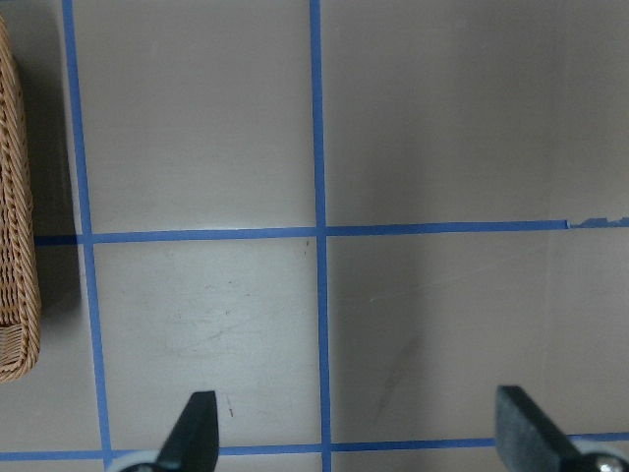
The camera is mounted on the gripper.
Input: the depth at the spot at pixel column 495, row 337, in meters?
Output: 0.485 meters
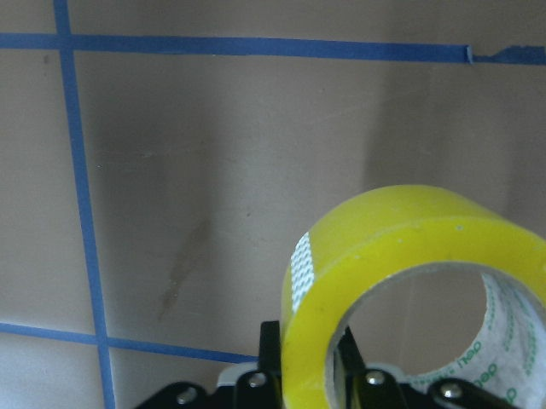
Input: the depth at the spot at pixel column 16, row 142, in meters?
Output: 0.289 meters
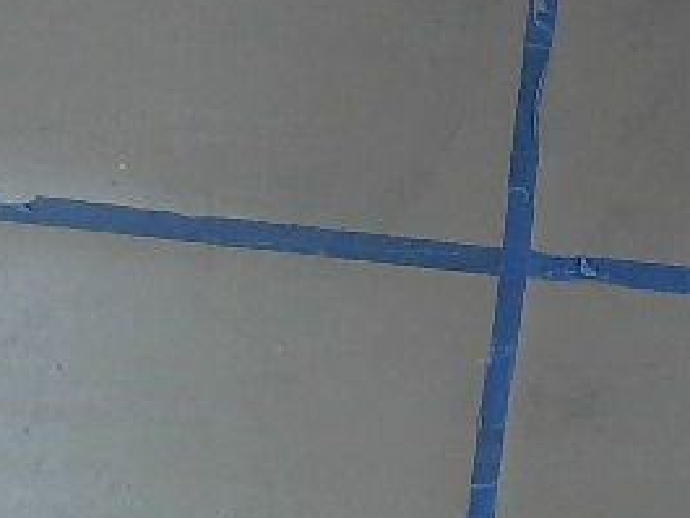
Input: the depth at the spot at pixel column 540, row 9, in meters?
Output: 0.436 meters
